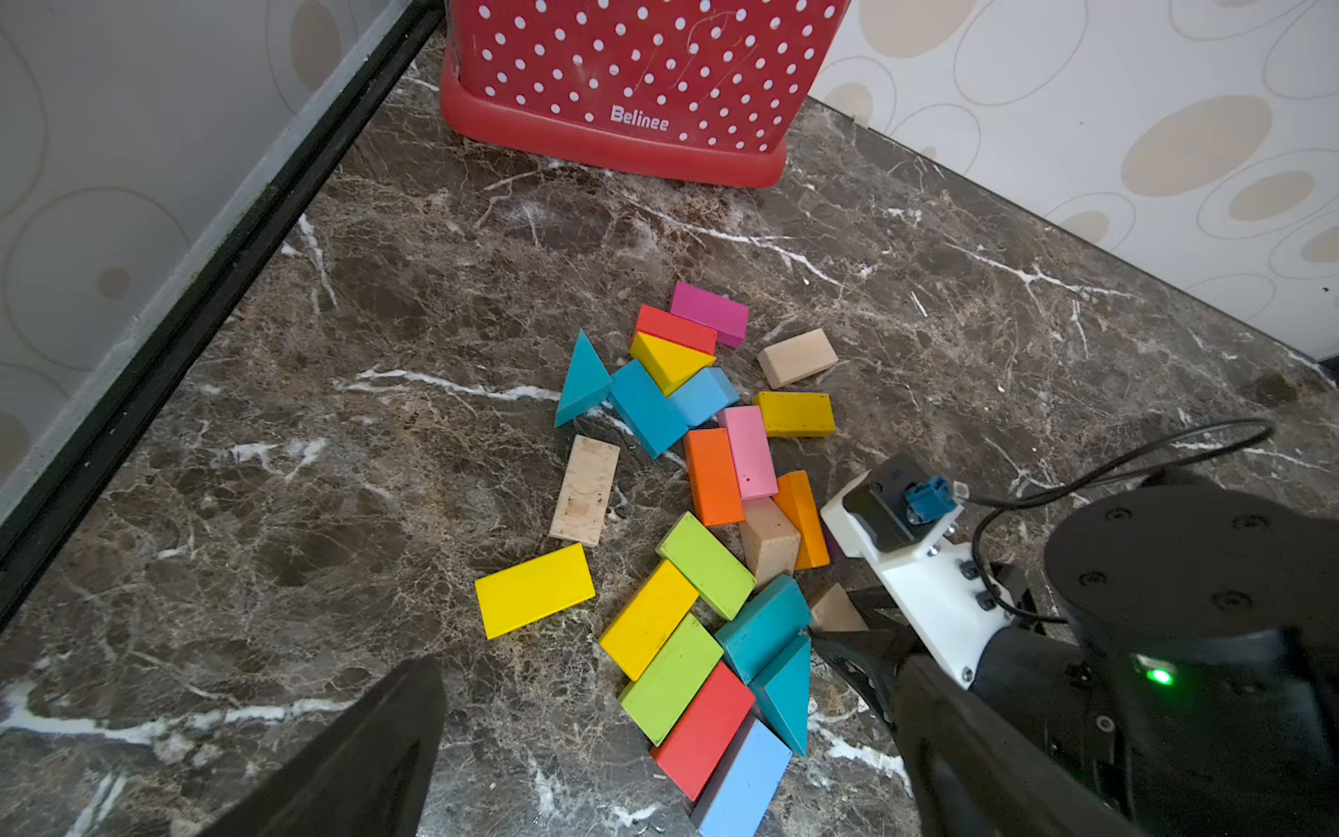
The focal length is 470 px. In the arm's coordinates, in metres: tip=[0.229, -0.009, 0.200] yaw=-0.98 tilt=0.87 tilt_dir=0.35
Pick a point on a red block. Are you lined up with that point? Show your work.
Red block: pixel (690, 754)
Where the gripper would land, going straight down: (572, 638)
Offset right in the picture ≈ 0.067 m
Offset up in the picture ≈ -0.055 m
Picture right, in the arm's axes = (cos(yaw), sin(yaw)) = (cos(-0.98), sin(-0.98)) = (0.557, -0.830)
Picture up, in the arm's axes = (-sin(yaw), cos(yaw)) = (0.830, 0.557)
Move = offset right · picture right + offset up · picture up = 0.067 · (0.557, -0.830) + (-0.055) · (0.830, 0.557) = (-0.008, -0.086) m
Target = tip + move = (0.229, -0.009) + (-0.008, -0.086) = (0.221, -0.095) m
Length of the move = √((-0.008)² + (-0.086)²) = 0.086 m
Lined up (within 0.02 m)? 0.086 ≥ 0.02, so no
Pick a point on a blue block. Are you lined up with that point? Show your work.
Blue block: pixel (657, 425)
Where the gripper would land, going straight down: (572, 638)
Offset right in the picture ≈ 0.047 m
Offset up in the picture ≈ 0.122 m
Picture right, in the arm's axes = (cos(yaw), sin(yaw)) = (cos(-0.98), sin(-0.98)) = (0.557, -0.830)
Picture up, in the arm's axes = (-sin(yaw), cos(yaw)) = (0.830, 0.557)
Move = offset right · picture right + offset up · picture up = 0.047 · (0.557, -0.830) + 0.122 · (0.830, 0.557) = (0.127, 0.029) m
Target = tip + move = (0.229, -0.009) + (0.127, 0.029) = (0.356, 0.020) m
Length of the move = √(0.127² + 0.029²) = 0.130 m
Lined up (within 0.02 m)? 0.130 ≥ 0.02, so no
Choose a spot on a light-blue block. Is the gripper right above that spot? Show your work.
Light-blue block: pixel (732, 803)
Where the gripper would land, going straight down: (572, 638)
Offset right in the picture ≈ 0.090 m
Offset up in the picture ≈ -0.078 m
Picture right, in the arm's axes = (cos(yaw), sin(yaw)) = (cos(-0.98), sin(-0.98)) = (0.557, -0.830)
Picture up, in the arm's axes = (-sin(yaw), cos(yaw)) = (0.830, 0.557)
Move = offset right · picture right + offset up · picture up = 0.090 · (0.557, -0.830) + (-0.078) · (0.830, 0.557) = (-0.015, -0.118) m
Target = tip + move = (0.229, -0.009) + (-0.015, -0.118) = (0.214, -0.127) m
Length of the move = √((-0.015)² + (-0.118)²) = 0.119 m
Lined up (within 0.02 m)? 0.119 ≥ 0.02, so no
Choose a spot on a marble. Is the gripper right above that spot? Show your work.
Marble: pixel (341, 472)
Where the gripper would land, going straight down: (572, 638)
Offset right in the picture ≈ -0.136 m
Offset up in the picture ≈ 0.083 m
Picture right, in the arm's axes = (cos(yaw), sin(yaw)) = (cos(-0.98), sin(-0.98)) = (0.557, -0.830)
Picture up, in the arm's axes = (-sin(yaw), cos(yaw)) = (0.830, 0.557)
Move = offset right · picture right + offset up · picture up = -0.136 · (0.557, -0.830) + 0.083 · (0.830, 0.557) = (-0.007, 0.159) m
Target = tip + move = (0.229, -0.009) + (-0.007, 0.159) = (0.222, 0.150) m
Length of the move = √((-0.007)² + 0.159²) = 0.159 m
Lined up (within 0.02 m)? 0.159 ≥ 0.02, so no
